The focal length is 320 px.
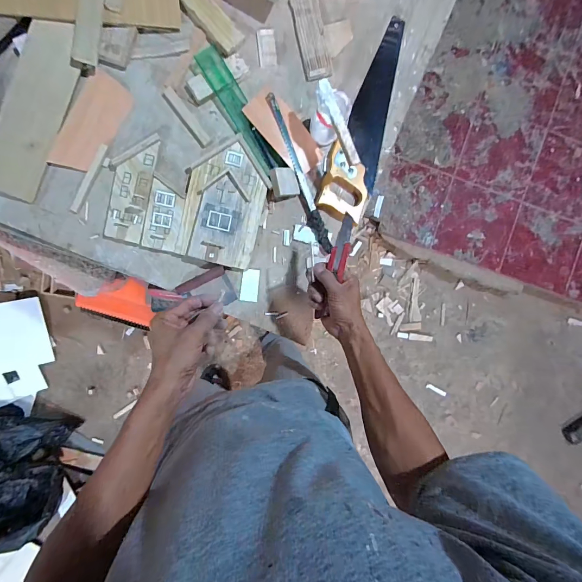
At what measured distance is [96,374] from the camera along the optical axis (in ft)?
4.452

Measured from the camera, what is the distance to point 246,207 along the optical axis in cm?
61.6

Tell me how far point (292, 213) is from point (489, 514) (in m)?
0.534

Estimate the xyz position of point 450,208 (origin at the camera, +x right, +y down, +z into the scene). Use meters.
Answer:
(0.633, -0.328, 1.287)

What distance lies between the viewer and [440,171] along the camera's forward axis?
4.235ft

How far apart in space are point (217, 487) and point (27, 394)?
1.460 meters

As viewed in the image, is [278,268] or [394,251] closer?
[278,268]

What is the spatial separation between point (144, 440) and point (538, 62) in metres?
1.842

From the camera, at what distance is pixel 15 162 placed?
0.587 metres

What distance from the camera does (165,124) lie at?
62.2 cm

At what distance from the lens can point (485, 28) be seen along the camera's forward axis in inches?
51.22

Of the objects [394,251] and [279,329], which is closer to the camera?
[279,329]

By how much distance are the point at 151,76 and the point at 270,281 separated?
44.4 cm

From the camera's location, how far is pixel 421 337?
1.353 m

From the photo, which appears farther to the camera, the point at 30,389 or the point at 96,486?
the point at 30,389

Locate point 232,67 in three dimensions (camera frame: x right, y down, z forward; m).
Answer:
(-0.111, -0.422, 0.613)

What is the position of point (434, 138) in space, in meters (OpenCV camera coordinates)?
(0.570, -0.607, 1.290)

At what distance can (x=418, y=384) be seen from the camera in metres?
1.429

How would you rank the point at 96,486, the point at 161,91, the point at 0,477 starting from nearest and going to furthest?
the point at 96,486 → the point at 161,91 → the point at 0,477

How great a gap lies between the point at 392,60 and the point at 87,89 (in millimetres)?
594

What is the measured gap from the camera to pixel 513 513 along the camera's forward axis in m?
0.281

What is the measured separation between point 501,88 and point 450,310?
0.910 meters

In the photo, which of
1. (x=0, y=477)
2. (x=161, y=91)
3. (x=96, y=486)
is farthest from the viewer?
(x=0, y=477)
